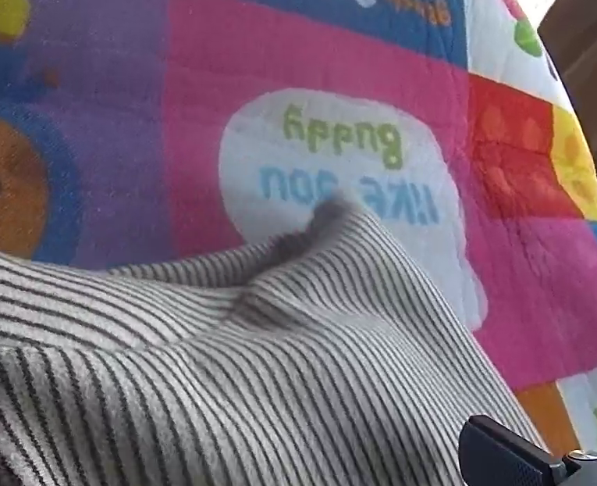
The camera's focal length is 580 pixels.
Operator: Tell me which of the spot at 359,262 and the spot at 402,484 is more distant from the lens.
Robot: The spot at 359,262
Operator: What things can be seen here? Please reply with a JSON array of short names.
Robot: ["striped fabric", "colourful printed cloth", "dark gripper tip"]
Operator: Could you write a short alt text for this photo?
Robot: A striped piece of fabric lies on a brightly coloured patchwork-print cloth, with a dark gripper tip at the corner.
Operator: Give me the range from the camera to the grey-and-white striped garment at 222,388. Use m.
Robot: 0.116 meters
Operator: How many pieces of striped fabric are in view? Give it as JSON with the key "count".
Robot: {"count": 1}
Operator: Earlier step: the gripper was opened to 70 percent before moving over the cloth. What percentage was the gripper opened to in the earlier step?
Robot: The gripper was opened to 70 percent.
